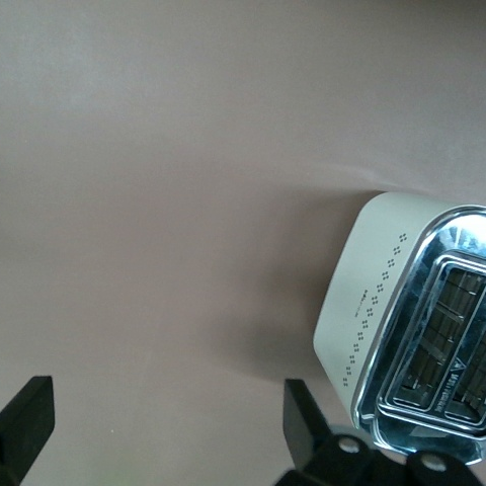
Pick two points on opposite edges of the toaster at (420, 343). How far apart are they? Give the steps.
True size ≈ 24.7 cm
Edges: (404, 452), (442, 201)
Size in pixels = √((442 − 404)² + (452 − 201)²) = 254 px
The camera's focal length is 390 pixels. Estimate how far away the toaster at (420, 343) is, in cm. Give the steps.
Distance = focal length × true size ÷ size in pixels = 390 × 24.7 ÷ 254 = 37.9 cm
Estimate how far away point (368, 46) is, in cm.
46.9
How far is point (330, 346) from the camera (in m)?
0.463
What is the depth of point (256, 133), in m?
0.494
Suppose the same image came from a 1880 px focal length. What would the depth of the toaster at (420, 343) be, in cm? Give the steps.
Distance = focal length × true size ÷ size in pixels = 1880 × 24.7 ÷ 254 = 182.8 cm
